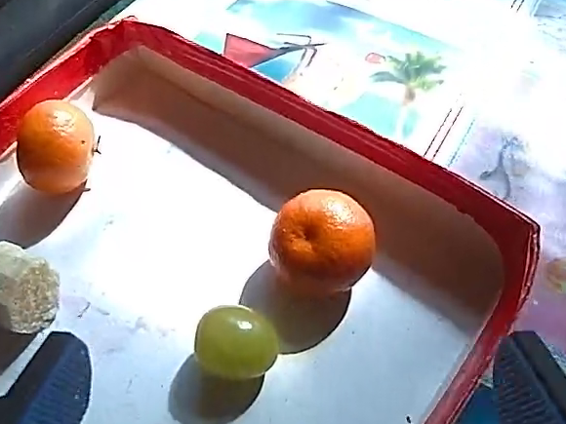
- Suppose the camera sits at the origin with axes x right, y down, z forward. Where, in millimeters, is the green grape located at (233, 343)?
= (-17, 48, 176)
